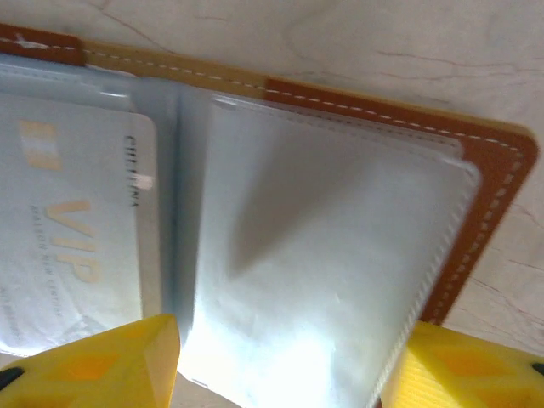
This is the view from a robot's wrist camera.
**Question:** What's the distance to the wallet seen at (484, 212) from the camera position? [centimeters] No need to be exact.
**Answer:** 8 cm.

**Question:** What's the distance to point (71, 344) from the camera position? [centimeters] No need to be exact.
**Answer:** 7 cm.

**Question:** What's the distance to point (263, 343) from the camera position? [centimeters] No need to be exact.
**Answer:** 9 cm.

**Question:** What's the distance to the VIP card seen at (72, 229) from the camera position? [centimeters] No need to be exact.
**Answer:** 9 cm.

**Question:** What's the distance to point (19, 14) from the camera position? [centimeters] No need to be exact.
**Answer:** 8 cm.

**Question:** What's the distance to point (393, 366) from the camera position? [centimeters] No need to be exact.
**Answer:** 8 cm.

